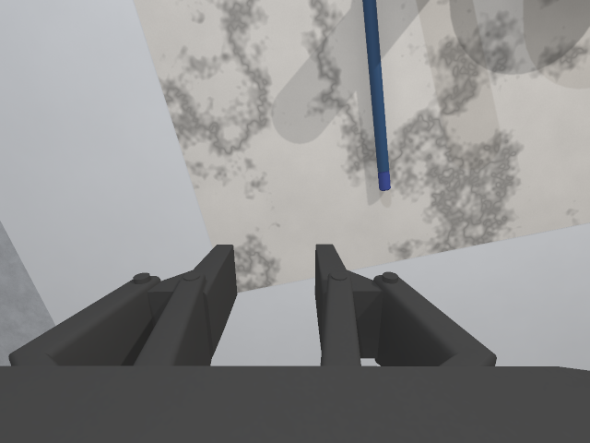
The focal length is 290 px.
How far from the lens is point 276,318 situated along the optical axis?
0.251m

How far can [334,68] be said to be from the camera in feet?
0.647

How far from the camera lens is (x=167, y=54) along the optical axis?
0.195 metres

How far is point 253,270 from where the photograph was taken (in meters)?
0.239

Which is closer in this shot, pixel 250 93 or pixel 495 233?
pixel 250 93

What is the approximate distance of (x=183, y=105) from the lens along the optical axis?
0.670 feet

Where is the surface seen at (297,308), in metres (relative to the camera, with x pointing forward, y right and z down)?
(0.248, 0.002, 0.075)

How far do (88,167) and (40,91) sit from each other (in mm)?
57

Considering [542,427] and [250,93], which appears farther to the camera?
[250,93]

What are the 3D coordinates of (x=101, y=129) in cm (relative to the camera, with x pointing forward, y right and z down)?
(20.9, -13.9, -6.6)

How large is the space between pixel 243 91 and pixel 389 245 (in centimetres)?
15.9

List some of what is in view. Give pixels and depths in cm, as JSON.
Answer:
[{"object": "pen", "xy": [376, 92], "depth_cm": 19.4}]

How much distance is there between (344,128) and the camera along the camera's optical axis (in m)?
0.208

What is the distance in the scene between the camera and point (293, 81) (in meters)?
0.200

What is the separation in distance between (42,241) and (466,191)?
33.6 centimetres

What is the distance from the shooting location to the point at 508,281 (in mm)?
241

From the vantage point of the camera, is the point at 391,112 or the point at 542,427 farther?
the point at 391,112

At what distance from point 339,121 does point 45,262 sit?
0.855ft
